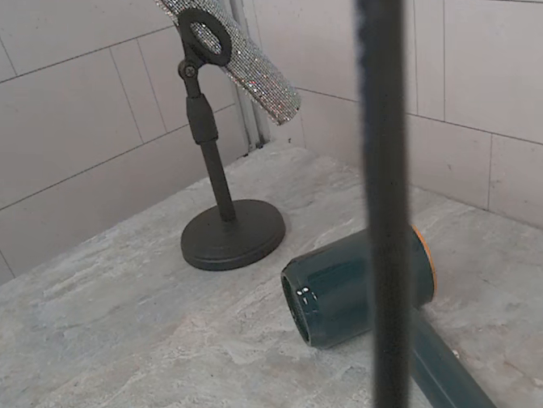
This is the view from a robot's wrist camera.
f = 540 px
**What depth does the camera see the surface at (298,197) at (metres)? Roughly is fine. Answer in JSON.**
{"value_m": 0.68}

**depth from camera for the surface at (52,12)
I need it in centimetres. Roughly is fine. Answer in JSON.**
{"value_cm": 72}

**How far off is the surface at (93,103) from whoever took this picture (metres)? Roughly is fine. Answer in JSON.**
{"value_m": 0.76}

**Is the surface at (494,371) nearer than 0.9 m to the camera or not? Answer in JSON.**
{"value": true}

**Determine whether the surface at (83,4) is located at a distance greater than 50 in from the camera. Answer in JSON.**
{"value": false}

